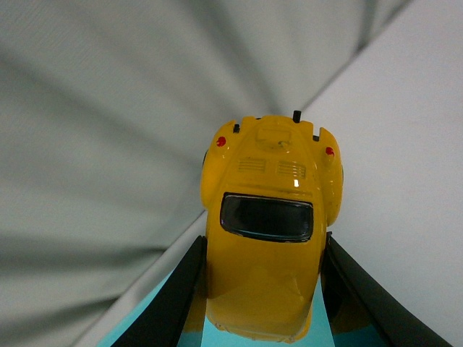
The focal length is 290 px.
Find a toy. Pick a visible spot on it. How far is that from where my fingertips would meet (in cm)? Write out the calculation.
Where the fingertips would meet: pixel (256, 238), depth ≈ 10.2 cm
Toy: pixel (267, 225), depth ≈ 8.2 cm
Forward = object depth − fingertip depth = 8.2 − 10.2 = -2.0 cm
Right of the fingertips ≈ 0.1 cm
Down from the fingertips ≈ -0.8 cm
Total distance = √(forward² + right² + down²) = √((-2.0)² + 0.1² + (-0.8)²) = 2.2 cm
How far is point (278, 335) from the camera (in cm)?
8.9
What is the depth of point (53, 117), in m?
0.177
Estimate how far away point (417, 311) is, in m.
0.276
